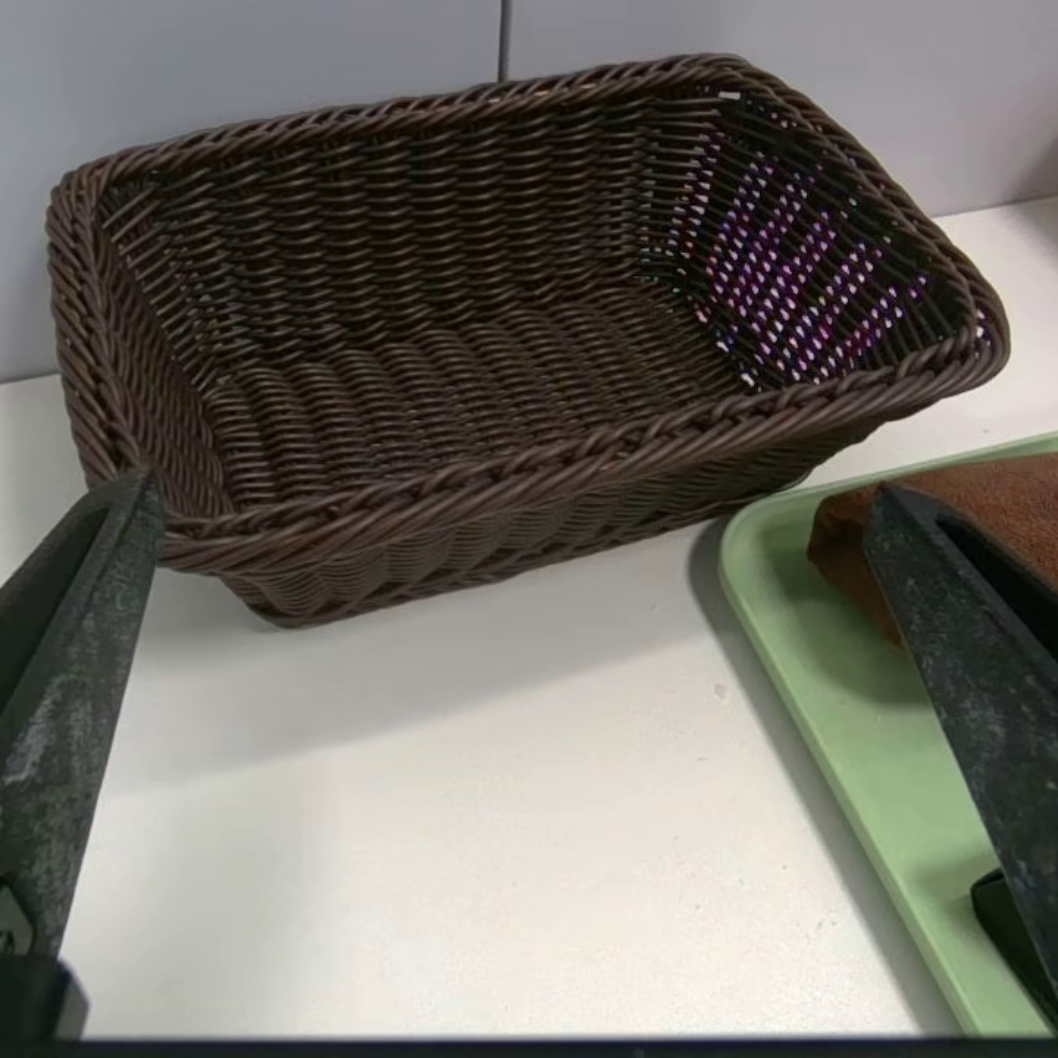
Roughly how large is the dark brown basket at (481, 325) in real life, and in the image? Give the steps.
Real span ≈ 29.6 cm
Opposite edges: (72, 421), (926, 220)
Apparent span = √((926 − 72)² + (421 − 220)²) = 877 px
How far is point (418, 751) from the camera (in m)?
0.321
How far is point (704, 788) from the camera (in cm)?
31.2
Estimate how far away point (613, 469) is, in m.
0.266
